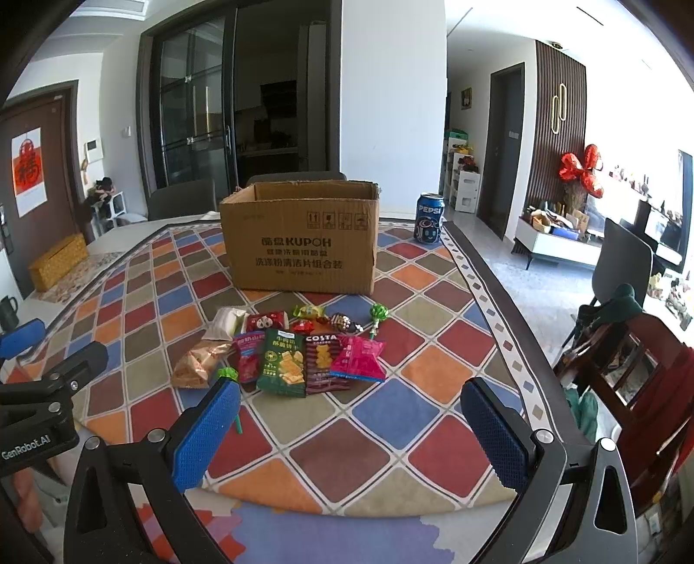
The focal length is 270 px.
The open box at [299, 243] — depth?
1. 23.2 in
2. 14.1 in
2. 14.1 in
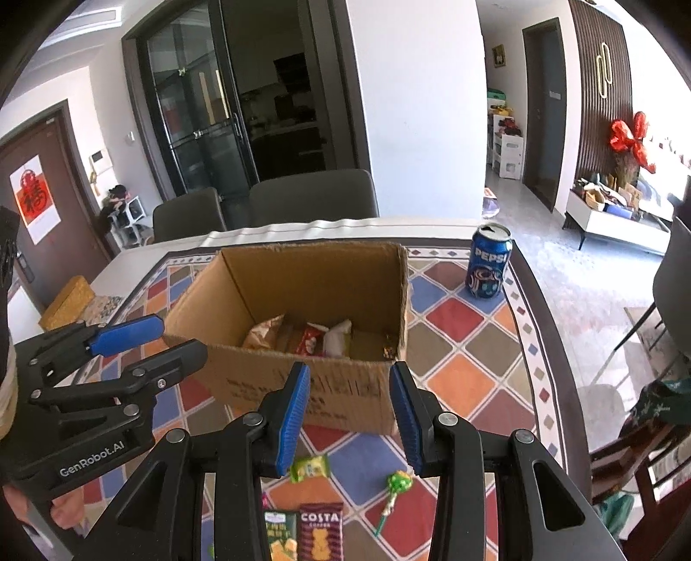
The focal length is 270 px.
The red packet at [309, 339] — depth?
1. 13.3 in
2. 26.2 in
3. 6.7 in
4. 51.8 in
1. 13.3 in
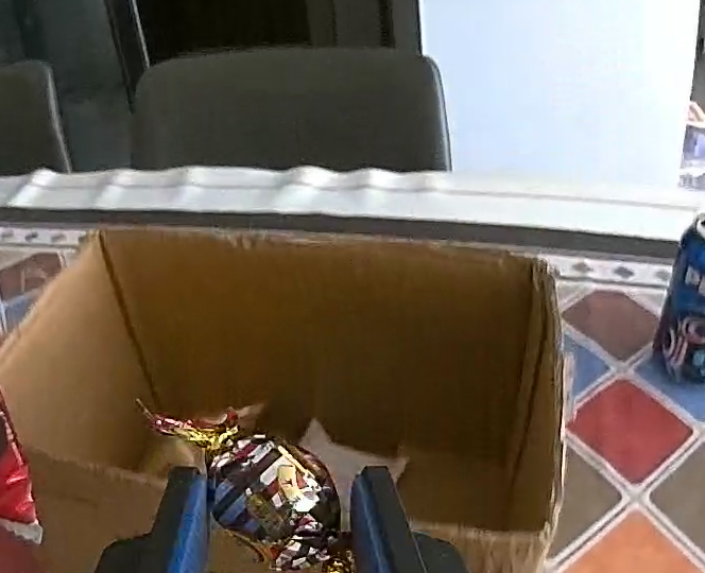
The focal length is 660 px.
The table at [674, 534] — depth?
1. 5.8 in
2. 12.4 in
2. 12.4 in
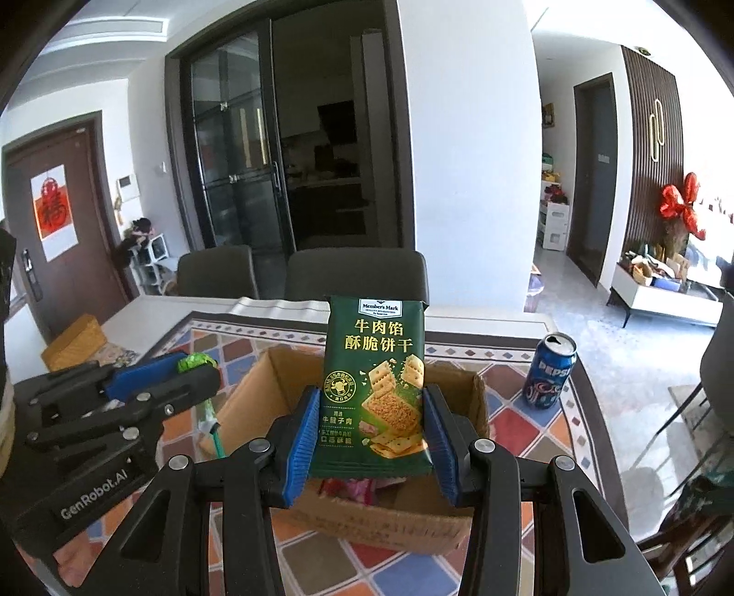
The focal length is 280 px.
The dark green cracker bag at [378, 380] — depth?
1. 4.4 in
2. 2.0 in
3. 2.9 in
1. 4.4 in
